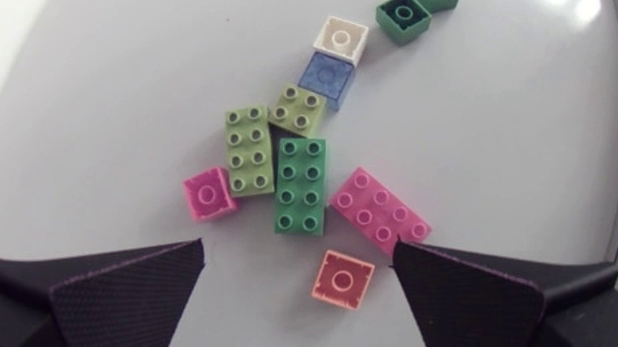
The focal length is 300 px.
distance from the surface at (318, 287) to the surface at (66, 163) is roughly 29.8 cm
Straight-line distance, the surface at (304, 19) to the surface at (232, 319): 24.9 cm.
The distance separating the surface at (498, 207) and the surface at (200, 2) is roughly 32.4 cm.
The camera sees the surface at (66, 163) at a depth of 25.9 cm.
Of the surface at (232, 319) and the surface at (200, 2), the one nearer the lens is the surface at (232, 319).
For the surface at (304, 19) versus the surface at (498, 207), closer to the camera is the surface at (498, 207).
